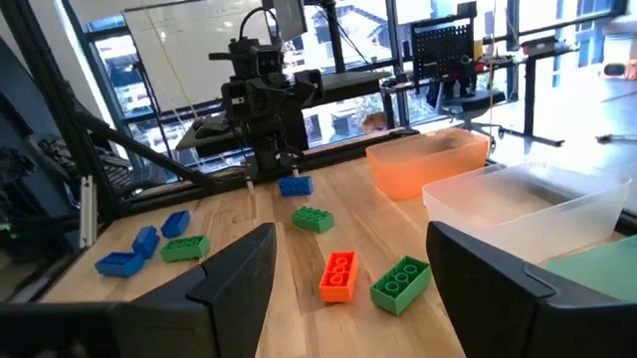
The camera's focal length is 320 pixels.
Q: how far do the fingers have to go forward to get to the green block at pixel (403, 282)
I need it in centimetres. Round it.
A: 17 centimetres
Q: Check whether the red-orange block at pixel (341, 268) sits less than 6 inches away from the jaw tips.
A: no
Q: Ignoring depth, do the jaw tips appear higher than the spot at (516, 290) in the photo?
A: yes
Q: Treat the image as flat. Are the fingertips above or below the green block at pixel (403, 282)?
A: above
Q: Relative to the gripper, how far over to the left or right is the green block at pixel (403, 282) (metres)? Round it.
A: 0.07 metres to the right
